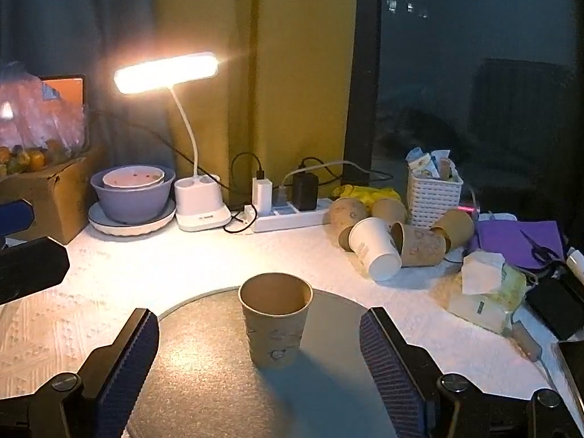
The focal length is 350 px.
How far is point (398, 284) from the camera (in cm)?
47.9
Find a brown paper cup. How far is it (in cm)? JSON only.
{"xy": [274, 299], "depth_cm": 36.2}
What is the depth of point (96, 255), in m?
0.534
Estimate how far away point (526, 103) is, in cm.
70.8
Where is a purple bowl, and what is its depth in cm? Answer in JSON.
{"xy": [138, 204], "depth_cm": 59.5}
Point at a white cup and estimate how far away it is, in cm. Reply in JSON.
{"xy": [369, 238], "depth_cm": 50.1}
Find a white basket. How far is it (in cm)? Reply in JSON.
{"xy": [429, 197], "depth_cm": 58.7}
